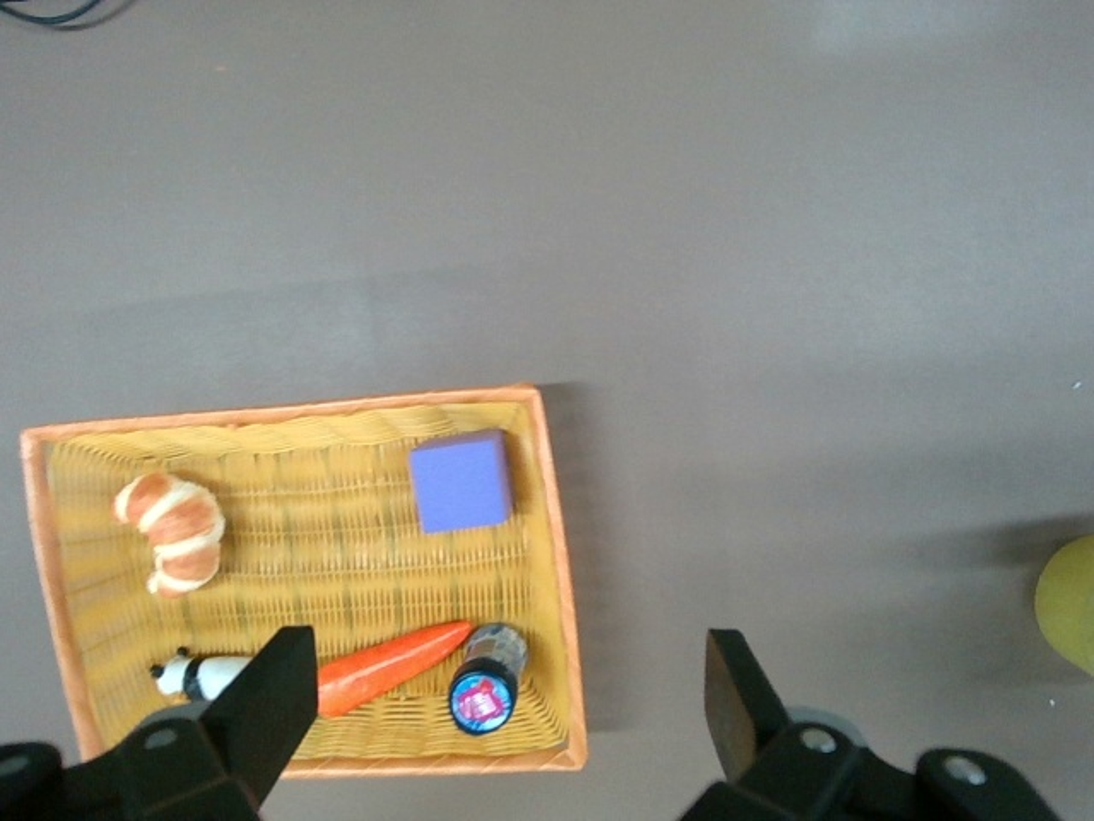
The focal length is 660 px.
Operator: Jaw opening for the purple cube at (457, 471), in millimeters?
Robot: 65 millimetres.
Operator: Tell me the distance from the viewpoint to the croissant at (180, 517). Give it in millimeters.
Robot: 499 millimetres.
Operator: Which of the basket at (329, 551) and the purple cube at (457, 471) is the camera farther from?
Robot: The basket.
